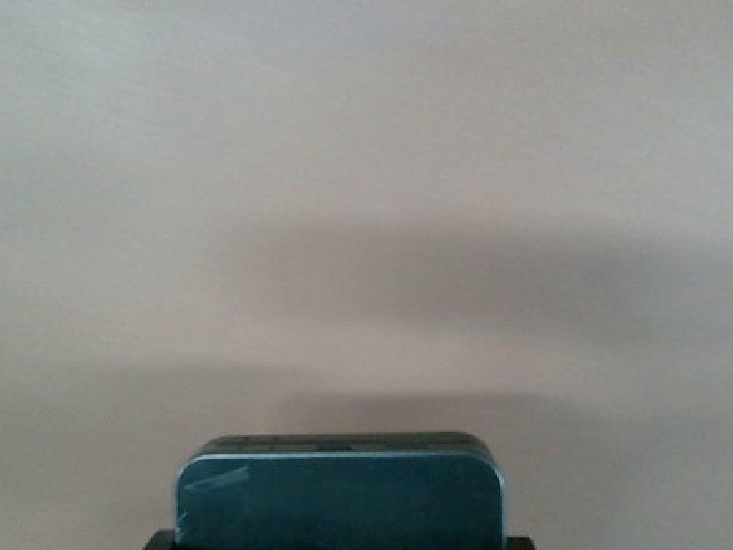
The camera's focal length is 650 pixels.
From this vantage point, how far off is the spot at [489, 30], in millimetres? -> 195 millimetres
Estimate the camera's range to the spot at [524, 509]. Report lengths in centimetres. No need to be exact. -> 22 centimetres
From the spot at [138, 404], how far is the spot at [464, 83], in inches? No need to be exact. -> 6 inches
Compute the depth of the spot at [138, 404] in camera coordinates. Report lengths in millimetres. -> 210 millimetres
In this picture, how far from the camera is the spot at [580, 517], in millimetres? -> 218 millimetres
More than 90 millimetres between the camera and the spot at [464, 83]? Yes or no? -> yes
